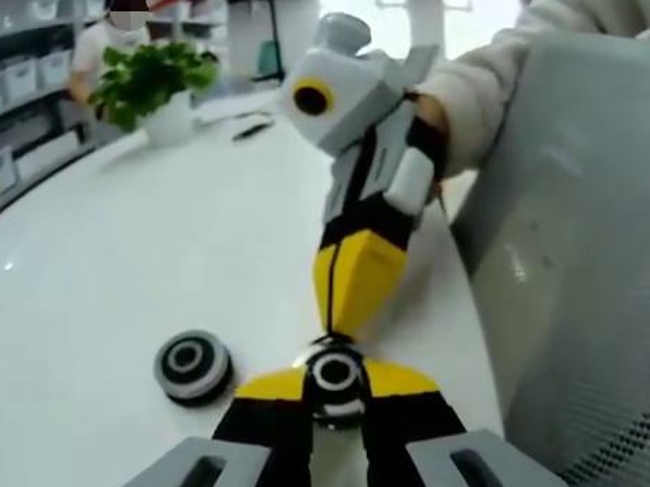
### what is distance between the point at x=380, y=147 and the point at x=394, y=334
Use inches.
It comes to 4.2 in.

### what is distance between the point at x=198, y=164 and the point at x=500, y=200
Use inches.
It comes to 17.9 in.

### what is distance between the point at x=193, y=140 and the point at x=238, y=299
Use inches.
It comes to 23.9 in.

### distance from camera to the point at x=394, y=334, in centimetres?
That's 16.1 cm.

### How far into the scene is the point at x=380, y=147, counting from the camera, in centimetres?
It's about 16.5 cm away.

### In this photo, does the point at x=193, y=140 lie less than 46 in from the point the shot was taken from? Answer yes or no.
yes

